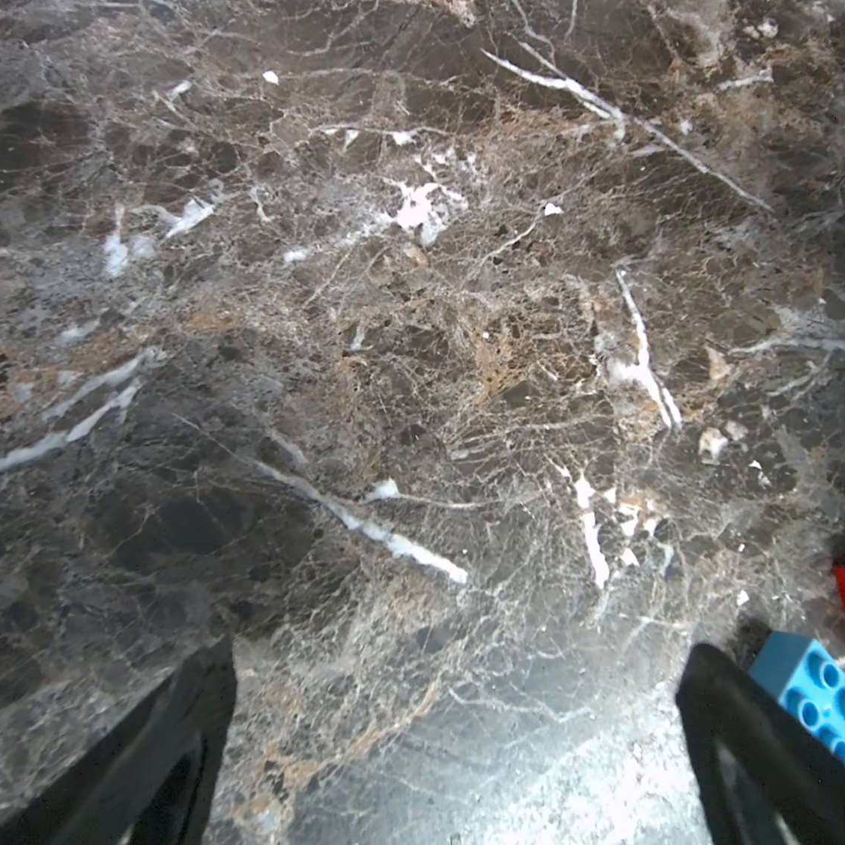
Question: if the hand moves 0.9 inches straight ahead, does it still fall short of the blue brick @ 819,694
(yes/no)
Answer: Yes.

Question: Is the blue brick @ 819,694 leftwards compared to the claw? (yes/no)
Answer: No.

